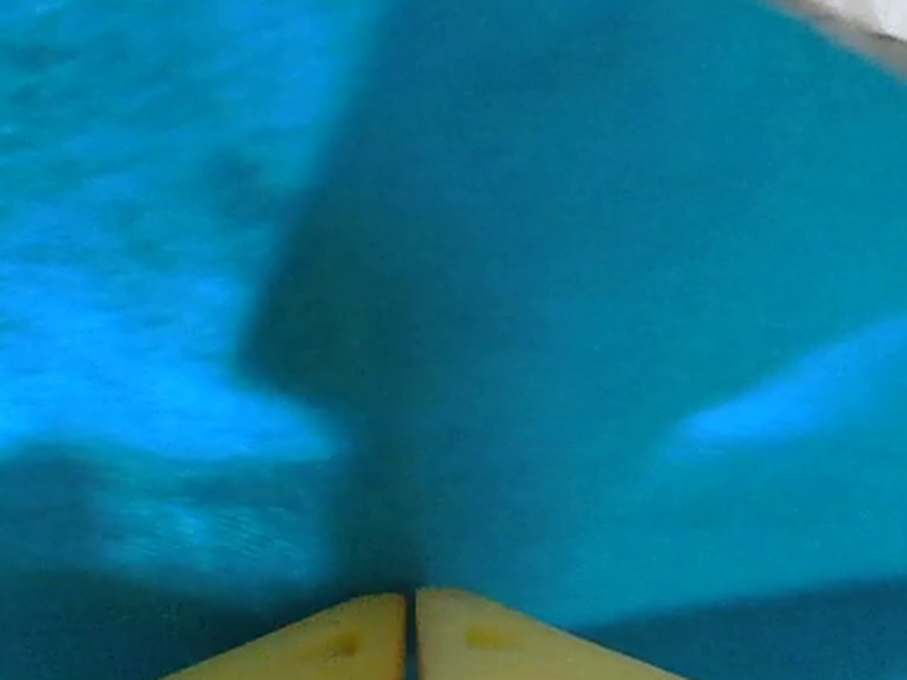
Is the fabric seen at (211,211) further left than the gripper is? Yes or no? Yes
